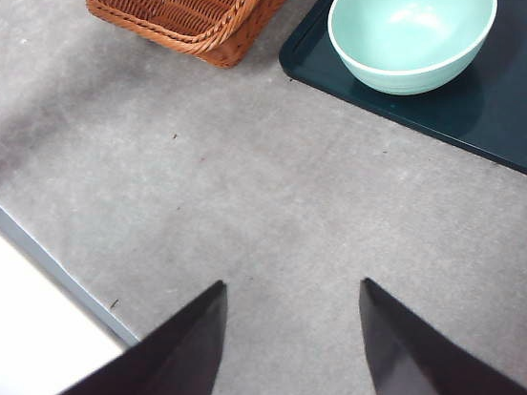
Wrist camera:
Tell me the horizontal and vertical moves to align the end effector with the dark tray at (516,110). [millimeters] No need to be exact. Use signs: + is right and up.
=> [167, 12]
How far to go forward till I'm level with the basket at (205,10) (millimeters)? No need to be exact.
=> 392
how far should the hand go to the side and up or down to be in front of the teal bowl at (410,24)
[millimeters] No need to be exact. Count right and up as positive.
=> [102, 71]
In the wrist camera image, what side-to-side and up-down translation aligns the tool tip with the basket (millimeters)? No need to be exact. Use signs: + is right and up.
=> [-91, 84]
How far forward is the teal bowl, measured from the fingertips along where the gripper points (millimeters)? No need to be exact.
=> 293
